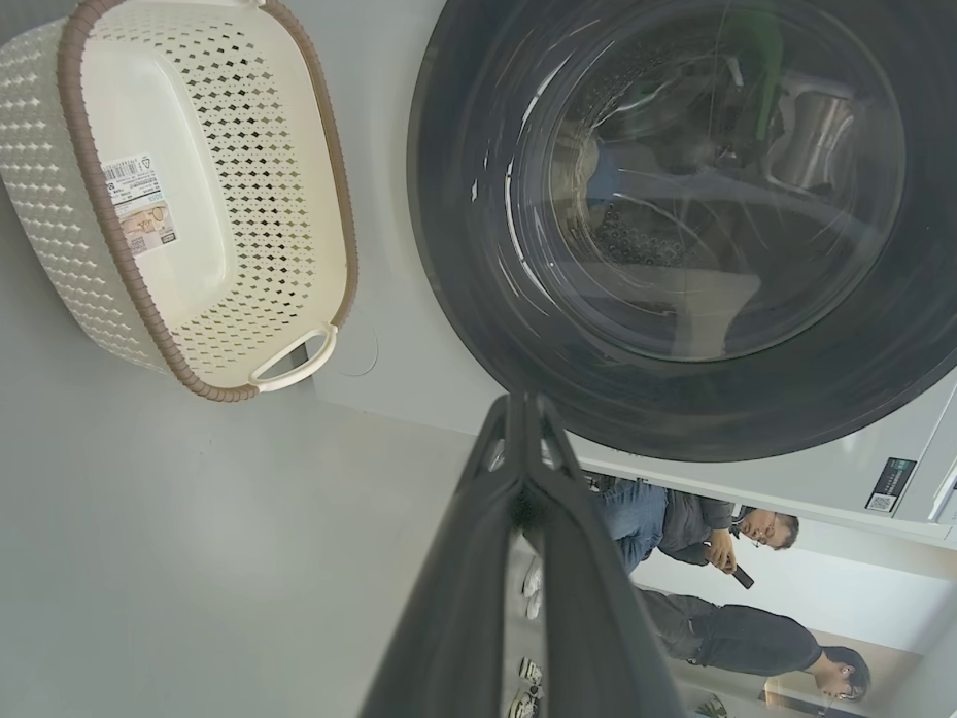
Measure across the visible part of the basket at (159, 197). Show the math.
Real size ≈ 23.0 cm
Edge pixels: (29, 239), (337, 141)
Size in the image = sqrt((337 - 29)^2 + (239 - 141)^2) = 323 px
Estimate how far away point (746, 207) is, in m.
0.426
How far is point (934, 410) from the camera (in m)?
0.419
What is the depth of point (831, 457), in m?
0.467
